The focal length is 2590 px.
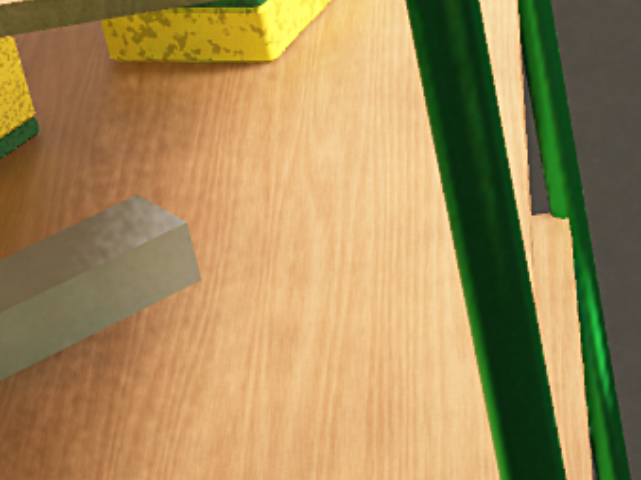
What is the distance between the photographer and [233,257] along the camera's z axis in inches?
30.93

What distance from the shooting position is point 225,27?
2.971 feet

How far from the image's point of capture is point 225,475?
0.679m

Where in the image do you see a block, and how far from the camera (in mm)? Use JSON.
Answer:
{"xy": [63, 290], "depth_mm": 751}

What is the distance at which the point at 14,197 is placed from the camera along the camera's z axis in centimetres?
85.4

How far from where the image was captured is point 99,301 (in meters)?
0.759

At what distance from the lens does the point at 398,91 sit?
866 millimetres

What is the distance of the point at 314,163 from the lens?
0.831 meters
